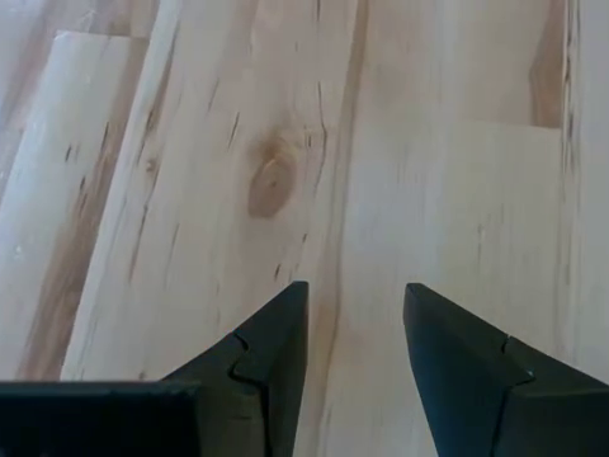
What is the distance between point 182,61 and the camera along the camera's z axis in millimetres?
179

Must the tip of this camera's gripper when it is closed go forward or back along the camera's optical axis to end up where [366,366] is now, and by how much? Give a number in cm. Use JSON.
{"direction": "forward", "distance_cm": 4.0}

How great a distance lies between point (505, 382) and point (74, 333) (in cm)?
15.3

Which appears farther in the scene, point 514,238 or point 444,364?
point 514,238

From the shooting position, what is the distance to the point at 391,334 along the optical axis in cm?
15.0

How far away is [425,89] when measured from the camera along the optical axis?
17.0 centimetres

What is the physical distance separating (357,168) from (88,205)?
0.108m

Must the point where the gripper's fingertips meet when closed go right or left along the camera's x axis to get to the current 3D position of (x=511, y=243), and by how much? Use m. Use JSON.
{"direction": "right", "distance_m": 0.064}

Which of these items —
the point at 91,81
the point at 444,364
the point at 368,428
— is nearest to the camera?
the point at 444,364

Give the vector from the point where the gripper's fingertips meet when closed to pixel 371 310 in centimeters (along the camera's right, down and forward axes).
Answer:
(0.9, 1.0, 4.4)

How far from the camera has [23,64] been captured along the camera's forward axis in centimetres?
18.3

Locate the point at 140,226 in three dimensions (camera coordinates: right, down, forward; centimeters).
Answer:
(-6.4, -0.1, 16.5)

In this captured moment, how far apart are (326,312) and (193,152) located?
0.084 m

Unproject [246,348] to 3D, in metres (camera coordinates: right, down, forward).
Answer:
(-0.010, 0.020, 0.070)

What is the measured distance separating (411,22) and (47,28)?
160 mm

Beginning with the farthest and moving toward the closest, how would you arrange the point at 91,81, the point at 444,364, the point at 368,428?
1. the point at 91,81
2. the point at 368,428
3. the point at 444,364

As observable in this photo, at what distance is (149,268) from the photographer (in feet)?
0.529

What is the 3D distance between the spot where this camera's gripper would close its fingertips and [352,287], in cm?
4.6

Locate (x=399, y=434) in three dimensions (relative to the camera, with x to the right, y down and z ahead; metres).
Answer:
(0.034, 0.073, 0.143)

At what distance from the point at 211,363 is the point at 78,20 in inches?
7.34

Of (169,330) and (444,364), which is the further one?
(169,330)

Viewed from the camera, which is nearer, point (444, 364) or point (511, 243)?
point (444, 364)

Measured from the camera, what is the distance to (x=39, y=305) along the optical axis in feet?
0.527

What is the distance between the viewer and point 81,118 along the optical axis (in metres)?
0.176

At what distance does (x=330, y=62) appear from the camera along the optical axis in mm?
175

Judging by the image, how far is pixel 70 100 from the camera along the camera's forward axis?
178 millimetres

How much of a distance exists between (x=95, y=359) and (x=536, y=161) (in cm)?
18.7
